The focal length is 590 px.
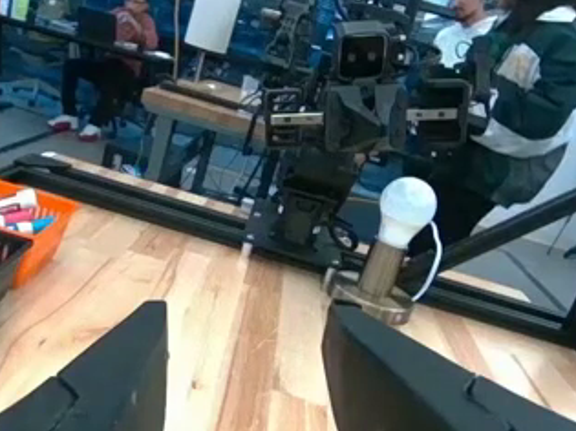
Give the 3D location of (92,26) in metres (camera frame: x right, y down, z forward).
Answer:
(-1.131, -1.097, 3.313)

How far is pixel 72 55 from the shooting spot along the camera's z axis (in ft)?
12.141

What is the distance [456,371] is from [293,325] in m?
0.513

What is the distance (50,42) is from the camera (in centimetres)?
376.3

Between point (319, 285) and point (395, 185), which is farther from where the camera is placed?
point (319, 285)

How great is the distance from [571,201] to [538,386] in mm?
217

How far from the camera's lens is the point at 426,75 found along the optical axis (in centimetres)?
58.7

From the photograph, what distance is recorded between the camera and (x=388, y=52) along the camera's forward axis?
23.18 inches

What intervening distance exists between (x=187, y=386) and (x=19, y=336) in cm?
13.1

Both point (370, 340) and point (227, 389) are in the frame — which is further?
point (227, 389)

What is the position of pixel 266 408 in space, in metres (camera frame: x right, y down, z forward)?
(-0.017, 0.143, 0.439)

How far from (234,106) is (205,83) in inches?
12.12

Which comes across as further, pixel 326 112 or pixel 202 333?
pixel 326 112

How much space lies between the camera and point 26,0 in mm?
3462

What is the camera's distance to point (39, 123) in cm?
415.8

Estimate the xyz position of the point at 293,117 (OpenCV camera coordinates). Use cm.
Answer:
(0.3, -9.3, 57.4)

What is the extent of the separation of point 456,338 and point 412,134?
239 millimetres

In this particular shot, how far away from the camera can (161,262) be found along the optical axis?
0.635 m

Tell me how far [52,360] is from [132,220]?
340mm

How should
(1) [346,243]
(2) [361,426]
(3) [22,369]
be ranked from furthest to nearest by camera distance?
(1) [346,243] > (3) [22,369] > (2) [361,426]

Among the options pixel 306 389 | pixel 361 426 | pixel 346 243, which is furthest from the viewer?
pixel 346 243

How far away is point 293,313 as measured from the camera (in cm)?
61.5

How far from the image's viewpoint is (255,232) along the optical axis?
0.750 m
